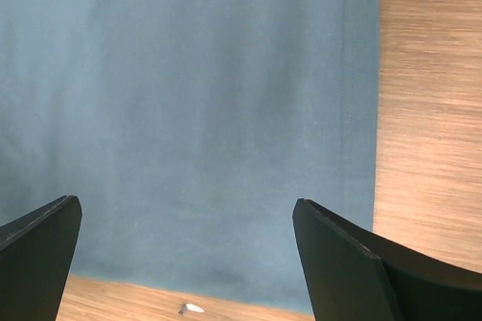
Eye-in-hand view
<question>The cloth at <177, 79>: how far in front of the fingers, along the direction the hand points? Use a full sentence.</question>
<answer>Along where the gripper points, the separation between its tips and the cloth at <177, 79> is 6.2 in.</answer>
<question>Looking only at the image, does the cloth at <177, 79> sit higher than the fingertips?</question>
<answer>Yes.</answer>
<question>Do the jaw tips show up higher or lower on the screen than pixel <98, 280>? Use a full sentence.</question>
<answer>The jaw tips are higher in the image.</answer>
